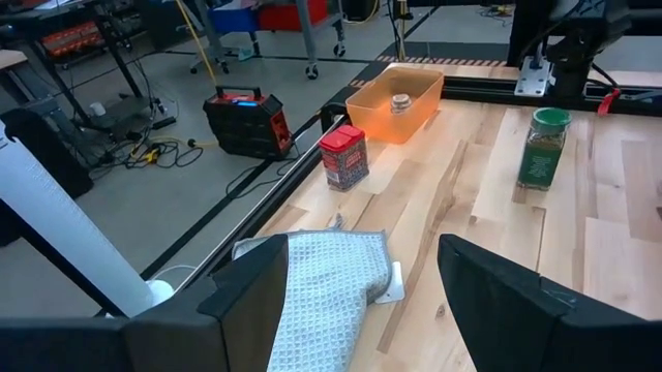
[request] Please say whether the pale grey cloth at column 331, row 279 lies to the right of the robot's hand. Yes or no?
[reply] No
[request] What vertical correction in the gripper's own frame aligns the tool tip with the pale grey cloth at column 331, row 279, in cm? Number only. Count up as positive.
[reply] -17.3
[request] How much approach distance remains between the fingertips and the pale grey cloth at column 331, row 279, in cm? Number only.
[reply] 23.0
